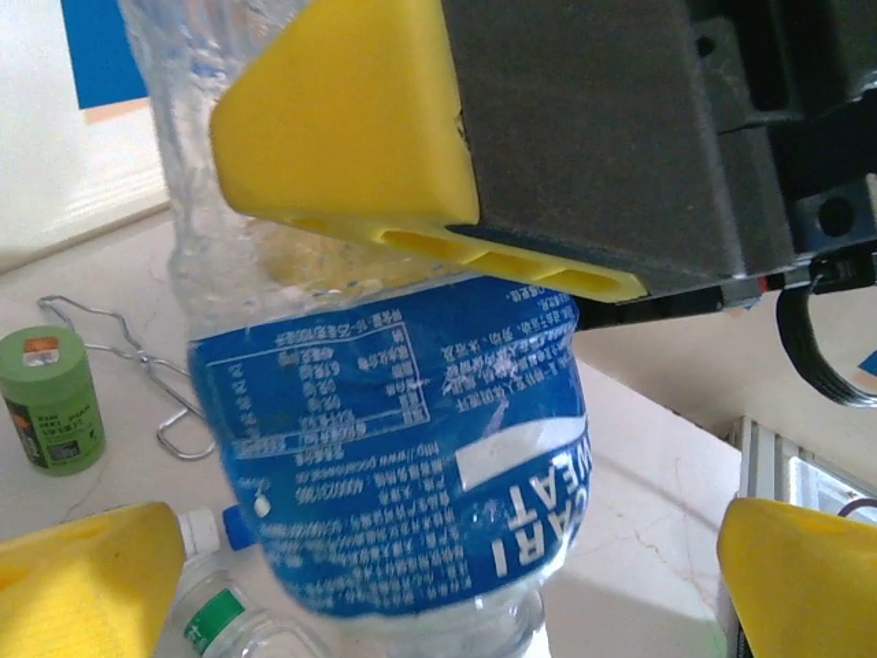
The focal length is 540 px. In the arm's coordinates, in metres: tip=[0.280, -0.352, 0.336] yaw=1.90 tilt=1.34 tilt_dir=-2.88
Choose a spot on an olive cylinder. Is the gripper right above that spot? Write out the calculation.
Olive cylinder: pixel (48, 398)
Spot straight below the gripper: (448, 528)
Error right in the image ≈ -0.200 m
Error up in the image ≈ 0.179 m
Image right, in the arm's axes = (cos(yaw), sin(yaw)) = (cos(1.90), sin(1.90)) = (-0.323, 0.946)
Image up, in the arm's axes = (-sin(yaw), cos(yaw)) = (-0.946, -0.323)
Move = error right × image right + error up × image up = -0.200 × (-0.323, 0.946) + 0.179 × (-0.946, -0.323) = (-0.105, -0.247) m
Target = tip + move = (0.280, -0.352) + (-0.105, -0.247) = (0.175, -0.599) m
Distance to move = √((-0.105)² + (-0.247)²) = 0.268 m
Lined up (within 0.02 m)? 0.268 ≥ 0.02, so no
